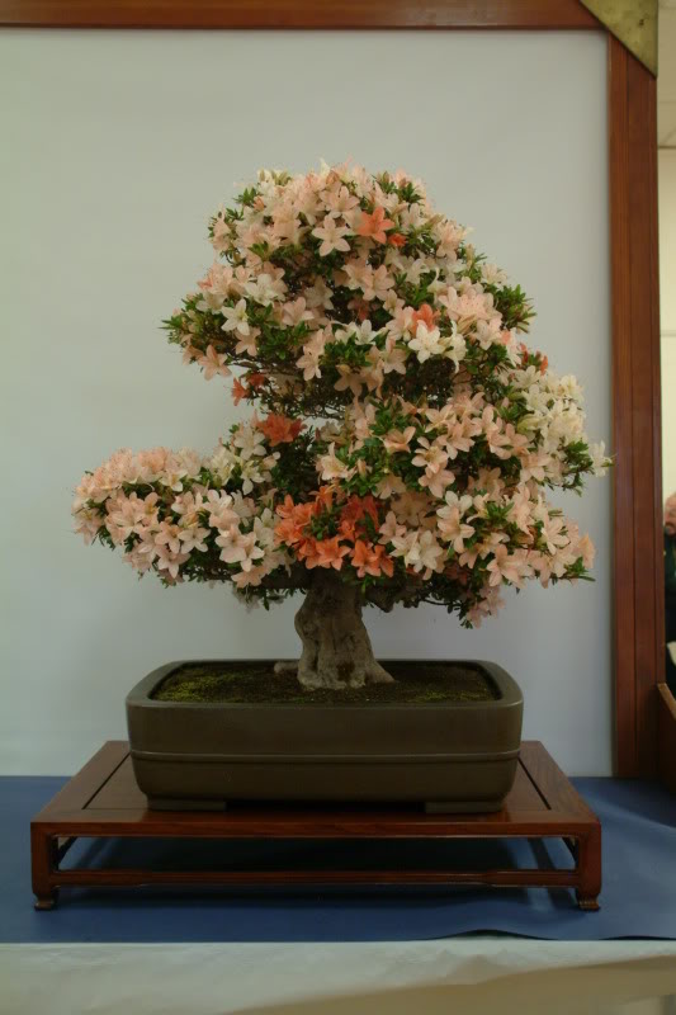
In the real scene, the bonsai tree at 358,423 and the pot foot at 184,805 are separated by 0.5 m, point to point.
The straight-line distance between the wooden display stand at 132,817 and the wooden bar at 634,406 is 1.0 m.
The ceramic bonsai pot at 325,747 appears at a camera distance of 1.7 m.
Of the wooden display stand and point 203,399, the one nearer the lens is the wooden display stand.
